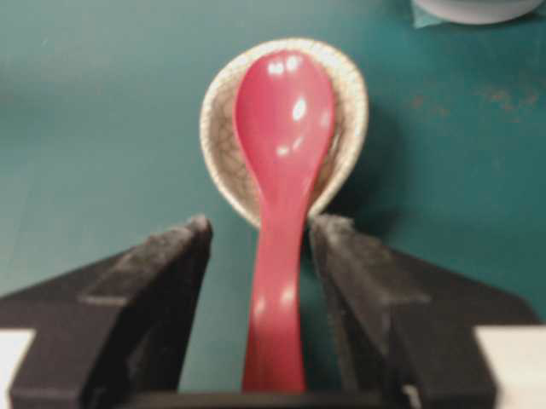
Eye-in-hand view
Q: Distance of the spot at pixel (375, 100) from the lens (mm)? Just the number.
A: 245
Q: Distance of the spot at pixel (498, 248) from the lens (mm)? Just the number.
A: 196
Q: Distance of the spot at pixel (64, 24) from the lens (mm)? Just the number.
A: 313
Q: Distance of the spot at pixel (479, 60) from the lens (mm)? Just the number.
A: 249
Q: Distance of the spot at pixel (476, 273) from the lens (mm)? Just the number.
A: 192
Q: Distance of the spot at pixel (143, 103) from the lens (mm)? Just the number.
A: 266
